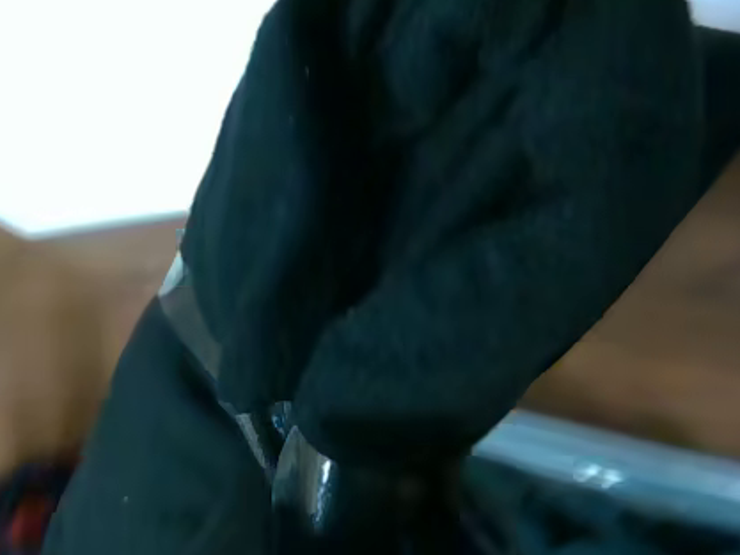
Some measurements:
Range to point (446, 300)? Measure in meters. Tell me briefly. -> The camera is separated from point (446, 300) by 0.082 m.
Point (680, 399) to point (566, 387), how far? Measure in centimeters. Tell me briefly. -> The actual distance between point (680, 399) and point (566, 387) is close to 6.4 cm.
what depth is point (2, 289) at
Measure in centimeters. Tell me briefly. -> The distance from the camera to point (2, 289) is 84.0 cm.
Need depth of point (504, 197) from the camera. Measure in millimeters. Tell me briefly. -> Along the camera's viewing axis, point (504, 197) is 84 mm out.
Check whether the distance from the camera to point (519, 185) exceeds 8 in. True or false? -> False.
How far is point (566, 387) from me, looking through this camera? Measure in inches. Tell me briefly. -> The distance from the camera to point (566, 387) is 15.0 in.
